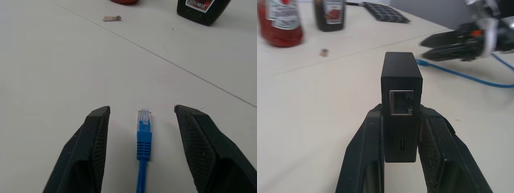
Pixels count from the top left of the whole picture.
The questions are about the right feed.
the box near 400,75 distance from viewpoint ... 7.5cm
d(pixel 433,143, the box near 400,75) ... 3.3cm
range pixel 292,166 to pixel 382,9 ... 61.0cm
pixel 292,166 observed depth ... 13.3cm
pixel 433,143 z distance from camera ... 6.5cm
